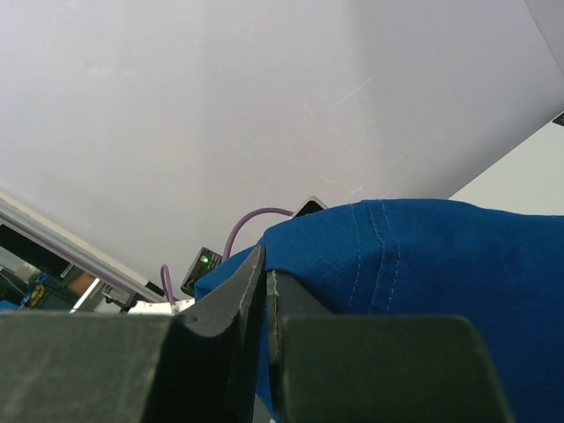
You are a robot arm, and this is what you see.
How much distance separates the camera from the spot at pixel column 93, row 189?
approx. 0.799 m
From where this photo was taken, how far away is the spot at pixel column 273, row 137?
approx. 0.751 m
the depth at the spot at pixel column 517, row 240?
approx. 0.133 m
